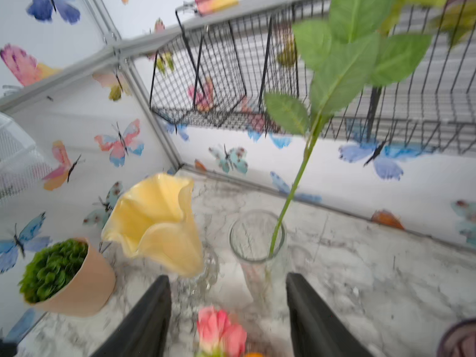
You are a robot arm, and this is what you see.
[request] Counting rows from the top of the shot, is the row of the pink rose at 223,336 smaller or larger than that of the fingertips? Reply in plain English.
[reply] The row number is larger for the pink rose at 223,336.
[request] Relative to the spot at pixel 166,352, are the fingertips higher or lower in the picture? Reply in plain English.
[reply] The fingertips are higher in the picture.
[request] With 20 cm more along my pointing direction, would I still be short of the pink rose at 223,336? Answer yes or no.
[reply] No.
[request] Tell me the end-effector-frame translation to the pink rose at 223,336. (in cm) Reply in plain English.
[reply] In the end effector's own frame, reaching the pink rose at 223,336 takes a move of 0.2 cm left, 23.7 cm down and 10.0 cm forward.
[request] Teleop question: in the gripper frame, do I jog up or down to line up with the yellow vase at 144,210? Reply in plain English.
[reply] To aim directly at the yellow vase at 144,210, the end effector must shift, in its own frame, down.
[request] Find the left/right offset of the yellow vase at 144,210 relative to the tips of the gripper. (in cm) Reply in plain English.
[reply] For the fingers to line up with the yellow vase at 144,210, the hand should shift 14.2 cm left.
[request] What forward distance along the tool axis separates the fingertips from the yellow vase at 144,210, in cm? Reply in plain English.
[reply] The along-axis distance from the fingertips to the yellow vase at 144,210 works out to 23.5 cm.
